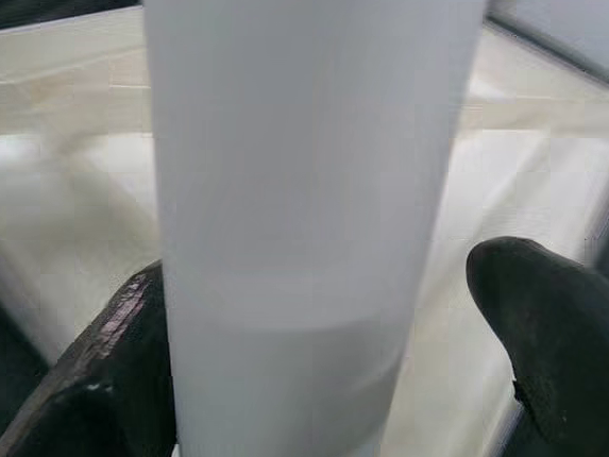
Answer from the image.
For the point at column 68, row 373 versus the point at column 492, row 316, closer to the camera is the point at column 68, row 373.
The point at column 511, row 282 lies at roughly 8.2 centimeters from the camera.
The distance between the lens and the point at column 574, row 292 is 6.7 centimeters.
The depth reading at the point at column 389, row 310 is 6.2 centimeters.
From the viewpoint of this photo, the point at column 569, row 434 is 6.4 centimeters away.
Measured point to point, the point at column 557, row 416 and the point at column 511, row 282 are 2.4 centimeters apart.
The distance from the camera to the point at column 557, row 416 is 6.7 centimeters.
